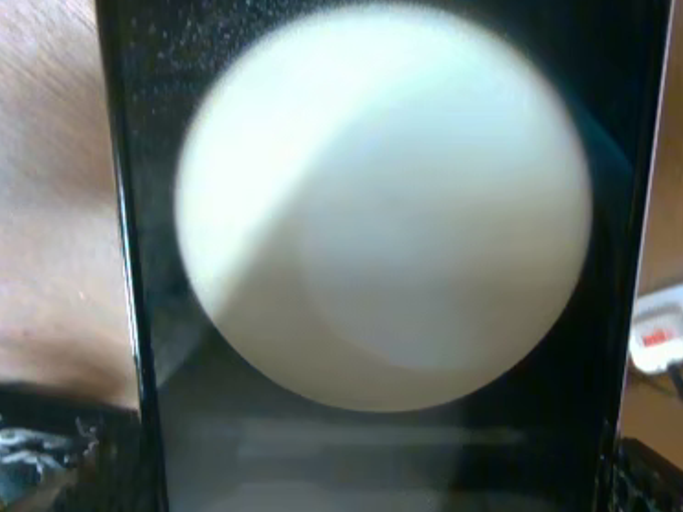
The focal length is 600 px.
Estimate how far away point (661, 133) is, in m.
0.313
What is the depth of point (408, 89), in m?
0.077
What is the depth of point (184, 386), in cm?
8.8
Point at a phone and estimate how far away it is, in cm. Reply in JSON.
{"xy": [318, 492], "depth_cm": 9.5}
